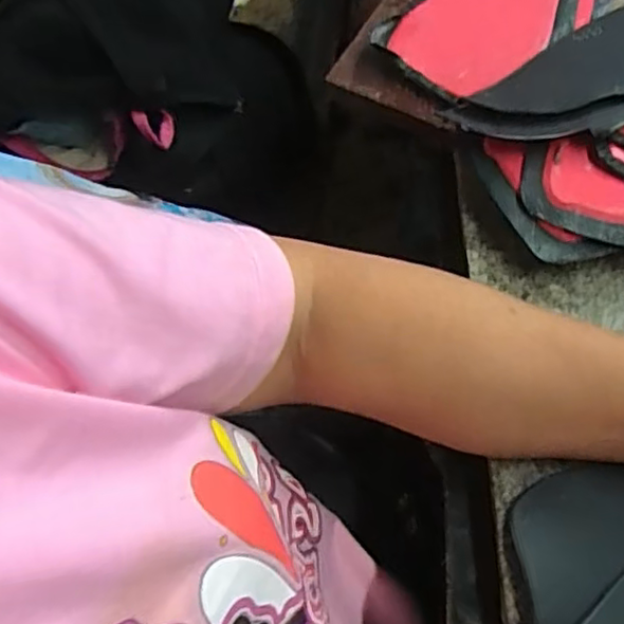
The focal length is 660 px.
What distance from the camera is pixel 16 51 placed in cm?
65.3

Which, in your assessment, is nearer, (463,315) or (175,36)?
(463,315)

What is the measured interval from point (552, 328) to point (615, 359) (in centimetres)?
3.2

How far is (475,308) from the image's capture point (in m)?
0.305

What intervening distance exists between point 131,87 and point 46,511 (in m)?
0.477

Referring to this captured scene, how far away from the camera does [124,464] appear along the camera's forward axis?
24.8cm

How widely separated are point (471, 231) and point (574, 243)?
0.065 metres

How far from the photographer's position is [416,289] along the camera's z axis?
1.022ft

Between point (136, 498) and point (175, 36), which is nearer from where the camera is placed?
point (136, 498)

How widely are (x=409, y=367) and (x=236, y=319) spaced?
8.3 cm

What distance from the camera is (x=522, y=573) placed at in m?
0.303

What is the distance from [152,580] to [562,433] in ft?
0.592

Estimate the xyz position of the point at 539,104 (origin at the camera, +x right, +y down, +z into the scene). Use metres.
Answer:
(0.129, -0.116, 0.348)

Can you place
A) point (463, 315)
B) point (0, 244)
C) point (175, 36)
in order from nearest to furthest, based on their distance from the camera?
point (0, 244), point (463, 315), point (175, 36)

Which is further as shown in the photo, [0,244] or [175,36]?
[175,36]

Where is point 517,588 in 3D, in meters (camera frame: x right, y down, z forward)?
(0.100, 0.131, 0.303)

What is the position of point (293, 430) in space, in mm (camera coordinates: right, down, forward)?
(-7, 74, 426)

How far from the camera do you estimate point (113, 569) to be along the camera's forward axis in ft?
0.739

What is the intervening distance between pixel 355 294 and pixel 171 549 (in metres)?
0.131

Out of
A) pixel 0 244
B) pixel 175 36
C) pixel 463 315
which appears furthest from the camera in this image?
pixel 175 36

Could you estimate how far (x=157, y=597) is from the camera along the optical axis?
0.785 feet

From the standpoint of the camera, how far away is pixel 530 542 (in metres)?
0.305

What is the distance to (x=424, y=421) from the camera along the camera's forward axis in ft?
1.062
